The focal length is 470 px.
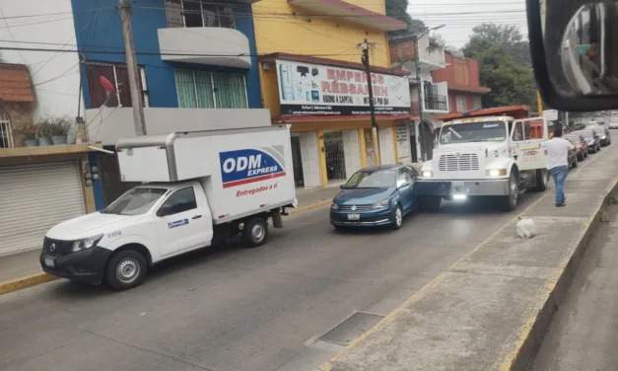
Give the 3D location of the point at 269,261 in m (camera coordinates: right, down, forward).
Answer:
(-0.75, 1.45, 8.93)

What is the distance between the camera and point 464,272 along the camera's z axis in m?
6.48

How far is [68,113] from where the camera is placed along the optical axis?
13.1 metres

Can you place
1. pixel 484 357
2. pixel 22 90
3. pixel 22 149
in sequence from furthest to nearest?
pixel 22 90 → pixel 22 149 → pixel 484 357

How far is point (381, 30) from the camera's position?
1078 inches

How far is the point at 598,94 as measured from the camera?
192 cm

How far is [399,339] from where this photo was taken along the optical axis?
447 centimetres

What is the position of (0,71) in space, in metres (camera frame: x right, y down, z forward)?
(-8.31, -3.07, 12.71)

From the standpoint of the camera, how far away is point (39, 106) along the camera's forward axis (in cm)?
1352

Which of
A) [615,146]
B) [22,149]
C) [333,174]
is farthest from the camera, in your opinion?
[615,146]

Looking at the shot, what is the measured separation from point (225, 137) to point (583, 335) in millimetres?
6902

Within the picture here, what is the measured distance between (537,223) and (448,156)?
3.22m

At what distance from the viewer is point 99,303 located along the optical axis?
7160 millimetres

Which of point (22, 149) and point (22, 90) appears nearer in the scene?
point (22, 149)

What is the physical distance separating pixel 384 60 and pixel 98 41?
1812 cm

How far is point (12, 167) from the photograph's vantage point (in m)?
11.5

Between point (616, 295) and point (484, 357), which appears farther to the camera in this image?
point (616, 295)

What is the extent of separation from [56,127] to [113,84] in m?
2.38

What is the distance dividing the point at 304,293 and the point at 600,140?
109ft

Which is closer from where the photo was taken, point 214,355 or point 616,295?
point 214,355

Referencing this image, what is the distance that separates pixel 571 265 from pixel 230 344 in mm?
4841

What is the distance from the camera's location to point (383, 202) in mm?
10562

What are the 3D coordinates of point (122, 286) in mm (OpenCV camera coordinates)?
(-3036, 1646, 7691)
